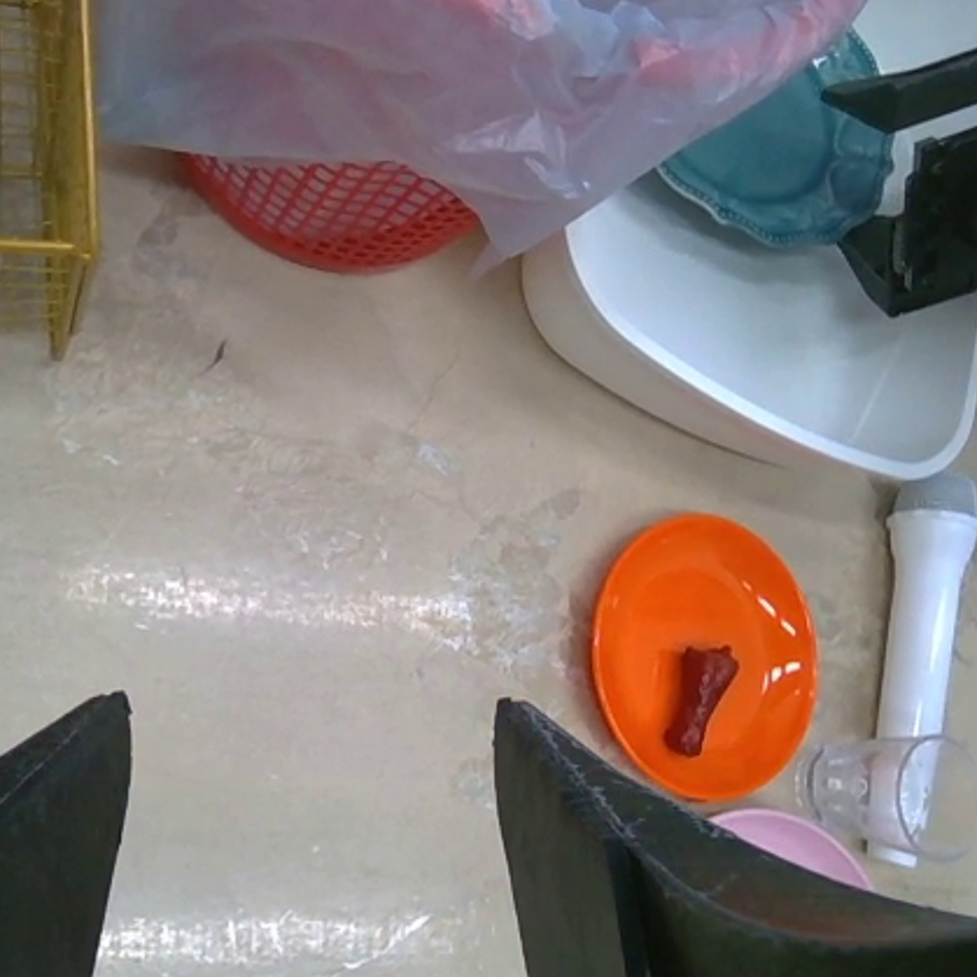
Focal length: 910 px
Is more or less of the pink plate located at x=807, y=835 found on the photo's left half than on its right half?
[A] less [B] more
Answer: A
For the quickest grab of the pink plate located at x=807, y=835, should the gripper parked at the right or left edge of the picture be used?
[A] right [B] left
Answer: A
Suppose a sheet of paper hides the photo's left half. Would most of the orange plate located at x=700, y=584 be hidden?
[A] yes [B] no
Answer: B
